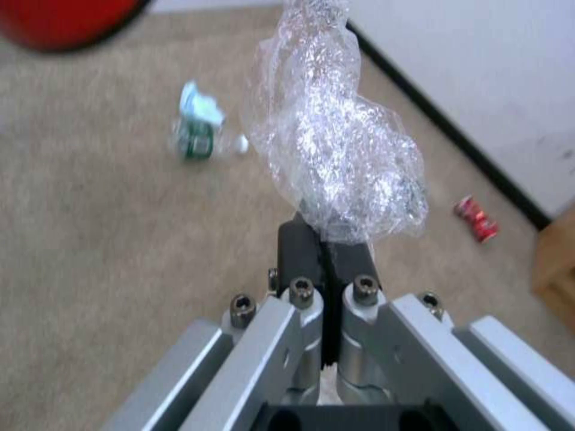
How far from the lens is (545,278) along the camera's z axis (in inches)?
28.26

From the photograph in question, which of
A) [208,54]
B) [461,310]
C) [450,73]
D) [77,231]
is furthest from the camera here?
[450,73]

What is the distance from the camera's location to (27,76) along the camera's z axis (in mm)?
542

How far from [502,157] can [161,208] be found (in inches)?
42.67

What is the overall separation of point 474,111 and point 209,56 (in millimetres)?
908

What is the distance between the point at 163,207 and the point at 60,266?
0.508ft

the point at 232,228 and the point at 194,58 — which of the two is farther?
the point at 194,58

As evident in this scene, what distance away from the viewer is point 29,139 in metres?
0.487

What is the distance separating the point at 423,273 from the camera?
0.611 m

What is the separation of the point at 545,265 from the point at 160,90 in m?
0.986

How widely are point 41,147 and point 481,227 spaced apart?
3.053 feet

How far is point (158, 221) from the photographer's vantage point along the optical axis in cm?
48.6

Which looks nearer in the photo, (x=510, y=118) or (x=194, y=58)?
(x=194, y=58)

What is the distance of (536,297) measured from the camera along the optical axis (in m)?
0.681

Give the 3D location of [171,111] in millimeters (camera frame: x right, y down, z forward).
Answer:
(-238, -158, 606)

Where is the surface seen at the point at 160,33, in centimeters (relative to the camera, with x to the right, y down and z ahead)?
(-30.6, -32.8, 71.2)

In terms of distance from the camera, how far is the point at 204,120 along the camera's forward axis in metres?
0.595

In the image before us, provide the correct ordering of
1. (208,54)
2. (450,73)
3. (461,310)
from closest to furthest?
1. (461,310)
2. (208,54)
3. (450,73)

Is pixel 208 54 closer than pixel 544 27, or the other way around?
pixel 208 54

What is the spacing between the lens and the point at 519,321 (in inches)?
24.77

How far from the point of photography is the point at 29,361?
13.98 inches

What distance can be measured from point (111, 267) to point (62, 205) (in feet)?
0.371

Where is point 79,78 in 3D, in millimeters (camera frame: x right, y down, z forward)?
(-407, -198, 575)
